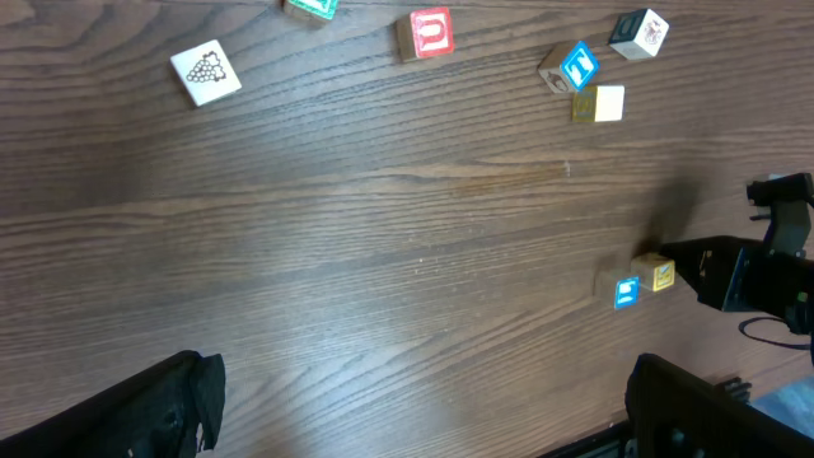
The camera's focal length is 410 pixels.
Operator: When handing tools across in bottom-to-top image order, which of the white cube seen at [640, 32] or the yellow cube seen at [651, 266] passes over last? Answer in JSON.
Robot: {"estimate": "the white cube"}
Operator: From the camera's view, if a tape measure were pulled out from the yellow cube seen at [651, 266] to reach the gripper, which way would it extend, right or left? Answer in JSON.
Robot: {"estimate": "left"}
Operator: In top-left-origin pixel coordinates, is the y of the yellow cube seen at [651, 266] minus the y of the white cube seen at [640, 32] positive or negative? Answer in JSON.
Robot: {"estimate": "positive"}
